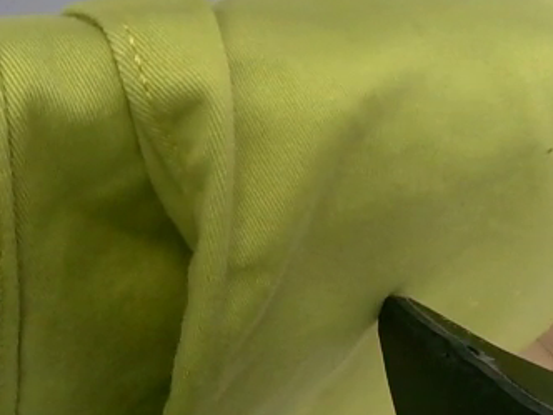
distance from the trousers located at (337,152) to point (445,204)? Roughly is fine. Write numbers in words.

four centimetres

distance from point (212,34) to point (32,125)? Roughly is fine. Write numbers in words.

three centimetres

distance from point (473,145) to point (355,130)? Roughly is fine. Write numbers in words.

three centimetres

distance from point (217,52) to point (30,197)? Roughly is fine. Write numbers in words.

three centimetres

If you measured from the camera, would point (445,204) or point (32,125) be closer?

point (32,125)

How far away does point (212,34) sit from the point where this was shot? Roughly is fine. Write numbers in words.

nine centimetres

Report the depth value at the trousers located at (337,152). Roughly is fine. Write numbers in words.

ten centimetres

